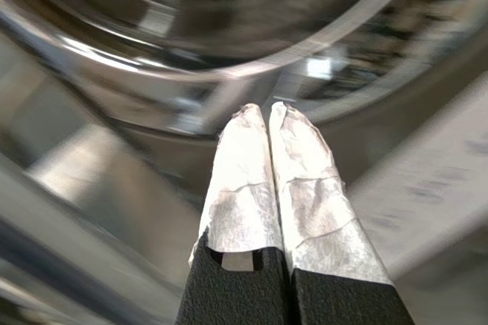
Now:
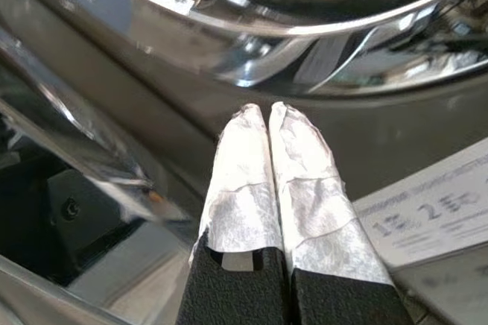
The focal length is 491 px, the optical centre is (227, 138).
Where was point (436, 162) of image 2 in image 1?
[363, 184]
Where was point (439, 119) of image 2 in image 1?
[359, 143]
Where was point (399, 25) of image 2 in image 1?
[313, 63]
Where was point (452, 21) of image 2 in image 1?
[355, 55]
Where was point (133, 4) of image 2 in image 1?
[72, 67]
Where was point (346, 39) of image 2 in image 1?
[269, 81]
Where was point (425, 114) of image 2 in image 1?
[346, 140]
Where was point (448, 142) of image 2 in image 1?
[370, 164]
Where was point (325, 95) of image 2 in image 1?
hidden
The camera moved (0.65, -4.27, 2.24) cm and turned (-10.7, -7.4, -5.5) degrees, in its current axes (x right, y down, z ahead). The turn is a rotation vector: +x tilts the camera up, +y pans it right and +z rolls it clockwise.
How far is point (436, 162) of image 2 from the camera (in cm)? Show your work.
Same point in image 1: (363, 184)
Lens distortion: small
With the camera's turn undone = (363, 184) rotated by (10.7, 7.4, 5.5) degrees = (433, 109)
Disparity in y = 109 - 162 = -53 px
Pixels from centre = 109 - 138 = -29 px
Depth = (focal length * move down - pixels from centre * move ahead) / disparity = (491 * (-4.27) - (-29) * 2.24) / (-53) = (-2096.57 - (-64.96)) / (-53) = -2031.61 / (-53) = 38.3 cm
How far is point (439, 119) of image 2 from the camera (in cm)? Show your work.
Same point in image 1: (359, 143)
Lens distortion: small
With the camera's turn undone = (359, 143) rotated by (10.7, 7.4, 5.5) degrees = (436, 65)
Disparity in y = 65 - 119 = -54 px
Pixels from centre = 65 - 138 = -73 px
Depth = (focal length * move down - pixels from centre * move ahead) / disparity = (491 * (-4.27) - (-73) * 2.24) / (-54) = (-2096.57 - (-163.52)) / (-54) = -1933.05 / (-54) = 35.8 cm
